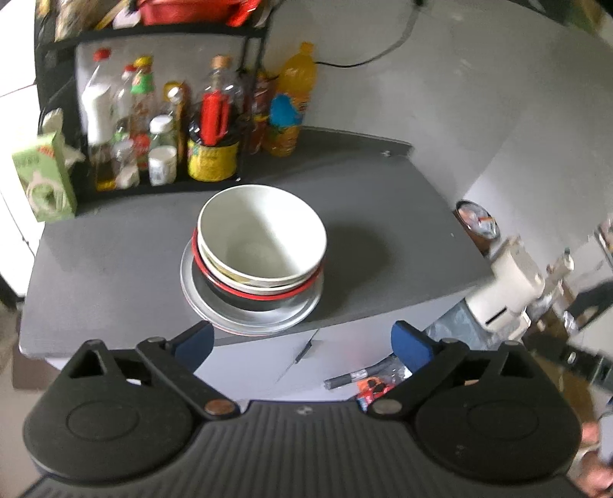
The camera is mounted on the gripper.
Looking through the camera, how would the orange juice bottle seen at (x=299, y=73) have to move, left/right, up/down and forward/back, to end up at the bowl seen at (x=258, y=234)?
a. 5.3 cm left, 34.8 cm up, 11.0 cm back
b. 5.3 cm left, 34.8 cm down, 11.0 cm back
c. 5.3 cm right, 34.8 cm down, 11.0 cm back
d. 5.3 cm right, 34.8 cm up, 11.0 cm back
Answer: b
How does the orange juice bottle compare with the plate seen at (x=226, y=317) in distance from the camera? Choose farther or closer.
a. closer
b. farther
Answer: b
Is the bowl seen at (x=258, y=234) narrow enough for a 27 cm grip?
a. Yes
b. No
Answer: a
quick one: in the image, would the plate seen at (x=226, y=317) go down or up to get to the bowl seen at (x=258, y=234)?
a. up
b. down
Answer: a
